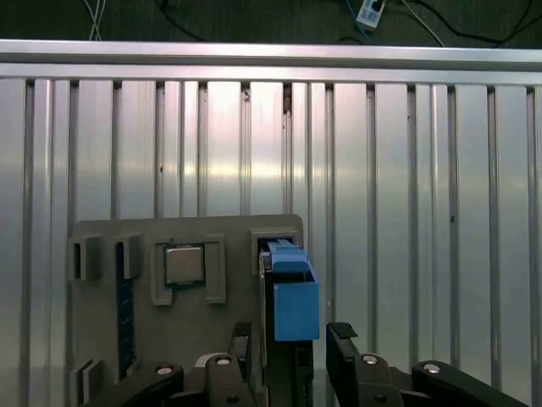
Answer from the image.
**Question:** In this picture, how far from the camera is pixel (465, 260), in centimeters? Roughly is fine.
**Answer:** 32

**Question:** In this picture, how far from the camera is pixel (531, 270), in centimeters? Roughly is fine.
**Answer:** 32

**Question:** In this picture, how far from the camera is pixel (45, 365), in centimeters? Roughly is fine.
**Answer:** 30

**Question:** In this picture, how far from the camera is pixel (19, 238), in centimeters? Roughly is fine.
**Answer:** 30

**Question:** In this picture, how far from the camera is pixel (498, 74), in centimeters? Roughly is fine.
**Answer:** 32

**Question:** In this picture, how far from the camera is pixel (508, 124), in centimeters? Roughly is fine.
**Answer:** 33

